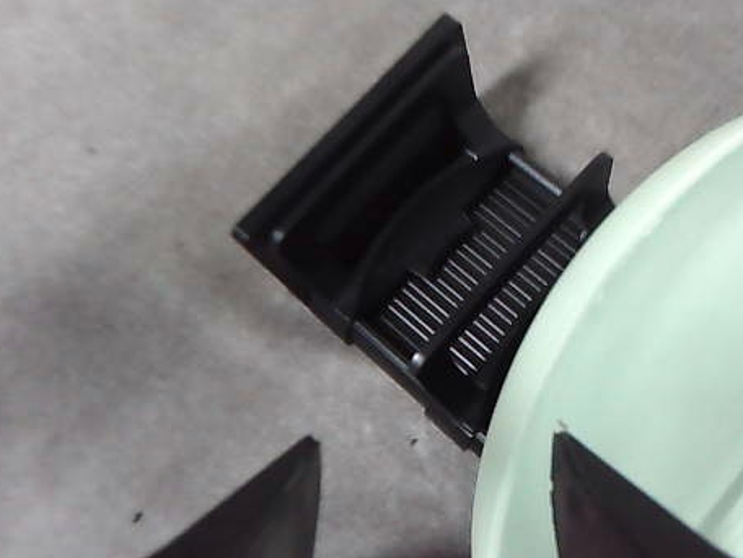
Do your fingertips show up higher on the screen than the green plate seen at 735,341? no
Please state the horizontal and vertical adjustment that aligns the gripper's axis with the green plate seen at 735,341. right: 95 millimetres / down: 29 millimetres
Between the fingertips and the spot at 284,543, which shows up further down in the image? the spot at 284,543
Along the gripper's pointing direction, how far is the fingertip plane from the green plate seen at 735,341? 106 millimetres
